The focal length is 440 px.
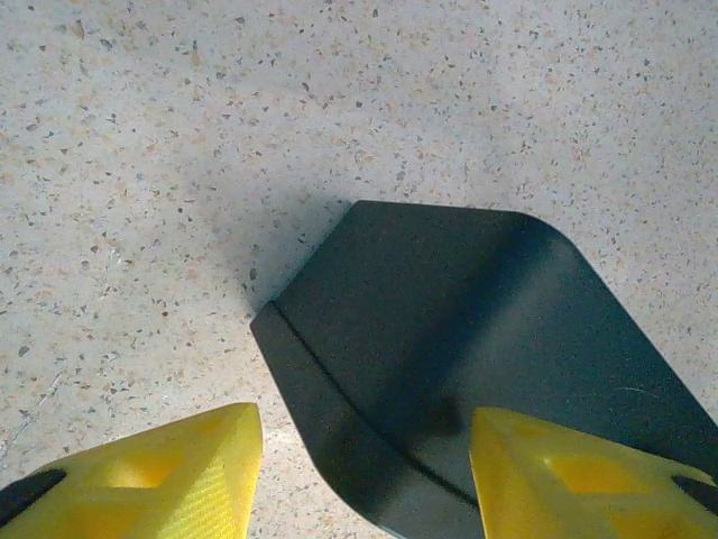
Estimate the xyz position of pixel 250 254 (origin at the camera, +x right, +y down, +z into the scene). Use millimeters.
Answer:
(-49, -7, 197)

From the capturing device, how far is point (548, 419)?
105 mm

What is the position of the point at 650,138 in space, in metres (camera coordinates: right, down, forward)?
(0.180, -0.080, 0.267)

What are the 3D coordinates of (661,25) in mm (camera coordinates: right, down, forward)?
(177, -142, 252)

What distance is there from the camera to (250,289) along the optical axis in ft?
0.657

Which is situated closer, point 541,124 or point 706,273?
point 541,124

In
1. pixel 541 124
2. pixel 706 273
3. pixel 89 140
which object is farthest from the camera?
pixel 706 273

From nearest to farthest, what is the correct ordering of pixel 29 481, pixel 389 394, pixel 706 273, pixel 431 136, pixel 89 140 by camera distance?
pixel 29 481
pixel 389 394
pixel 89 140
pixel 431 136
pixel 706 273

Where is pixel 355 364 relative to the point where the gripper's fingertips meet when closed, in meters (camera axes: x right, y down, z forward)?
(-0.002, -0.010, 0.017)

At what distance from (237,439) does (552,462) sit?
53mm

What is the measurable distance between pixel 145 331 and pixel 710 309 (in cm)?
37.8

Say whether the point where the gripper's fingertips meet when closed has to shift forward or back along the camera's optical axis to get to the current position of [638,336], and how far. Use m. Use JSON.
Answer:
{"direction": "forward", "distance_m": 0.019}

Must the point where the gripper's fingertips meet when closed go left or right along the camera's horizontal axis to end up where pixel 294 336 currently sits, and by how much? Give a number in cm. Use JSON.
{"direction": "left", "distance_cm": 2.3}

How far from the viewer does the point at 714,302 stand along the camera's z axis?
32.1cm

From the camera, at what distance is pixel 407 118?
8.27 inches

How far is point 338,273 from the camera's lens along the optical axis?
0.163 m

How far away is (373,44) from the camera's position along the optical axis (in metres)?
0.197

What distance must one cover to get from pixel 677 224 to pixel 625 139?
78mm

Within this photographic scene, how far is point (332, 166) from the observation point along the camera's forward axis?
0.202 meters

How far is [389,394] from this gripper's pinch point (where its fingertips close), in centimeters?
0.9

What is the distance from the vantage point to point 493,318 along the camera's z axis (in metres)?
0.096

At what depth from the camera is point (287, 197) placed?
7.79 inches

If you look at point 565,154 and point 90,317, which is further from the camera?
point 565,154

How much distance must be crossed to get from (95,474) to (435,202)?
0.625 feet

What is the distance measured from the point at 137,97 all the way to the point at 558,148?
0.213 m

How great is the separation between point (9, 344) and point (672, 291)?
38.2 cm

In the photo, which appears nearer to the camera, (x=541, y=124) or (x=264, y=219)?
(x=264, y=219)
